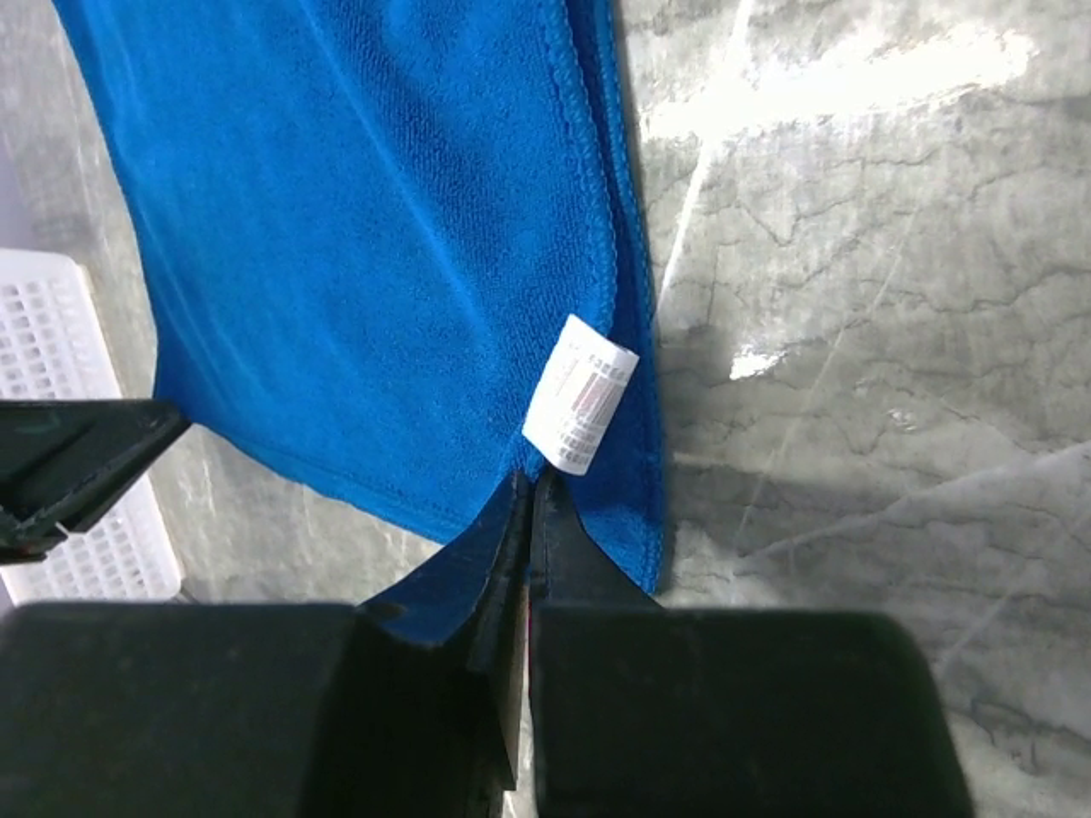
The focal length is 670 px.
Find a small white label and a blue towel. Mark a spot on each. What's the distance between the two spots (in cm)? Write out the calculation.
Small white label: at (585, 379), depth ~ 13.0 cm
Blue towel: at (380, 196), depth ~ 18.1 cm
Difference in the image plane ~ 7.4 cm
Depth difference = 18.1 - 13.0 = 5.1 cm
Total distance = sqrt(difference in the image plane**2 + depth difference**2) = sqrt(7.4**2 + 5.1**2) = 9.0 cm
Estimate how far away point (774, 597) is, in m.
0.14
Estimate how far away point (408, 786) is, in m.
0.05
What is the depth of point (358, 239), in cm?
19.6
